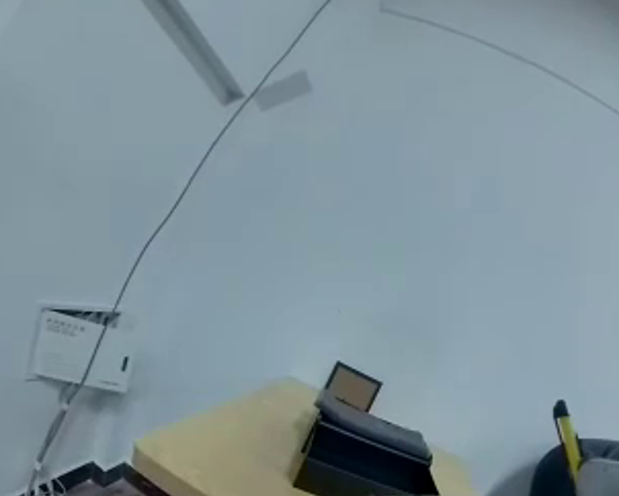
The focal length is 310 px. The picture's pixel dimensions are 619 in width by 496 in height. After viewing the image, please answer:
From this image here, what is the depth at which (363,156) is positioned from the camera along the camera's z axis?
1.023m

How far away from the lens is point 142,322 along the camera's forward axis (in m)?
1.091

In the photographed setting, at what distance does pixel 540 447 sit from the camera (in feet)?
2.042

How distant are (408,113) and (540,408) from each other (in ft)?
3.489

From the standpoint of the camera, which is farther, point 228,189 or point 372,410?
point 228,189

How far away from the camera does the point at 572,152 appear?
0.841 metres

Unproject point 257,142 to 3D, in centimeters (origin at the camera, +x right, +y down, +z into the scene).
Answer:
(-18.8, -36.8, 114.7)

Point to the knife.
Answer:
(570, 460)

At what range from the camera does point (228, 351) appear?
986mm

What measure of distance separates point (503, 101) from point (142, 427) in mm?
1743

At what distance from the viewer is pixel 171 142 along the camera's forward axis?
0.992m

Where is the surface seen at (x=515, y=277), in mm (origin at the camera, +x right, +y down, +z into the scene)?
(605, 61, 790)

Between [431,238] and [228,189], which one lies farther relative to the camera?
[228,189]

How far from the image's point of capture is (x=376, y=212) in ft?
3.157

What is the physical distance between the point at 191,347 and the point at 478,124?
3.974ft

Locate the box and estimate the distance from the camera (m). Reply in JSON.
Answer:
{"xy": [359, 451], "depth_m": 0.475}

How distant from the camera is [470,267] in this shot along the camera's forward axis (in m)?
0.838

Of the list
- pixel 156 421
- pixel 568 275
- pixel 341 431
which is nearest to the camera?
pixel 341 431

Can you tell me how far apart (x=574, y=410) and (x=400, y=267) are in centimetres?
73.2
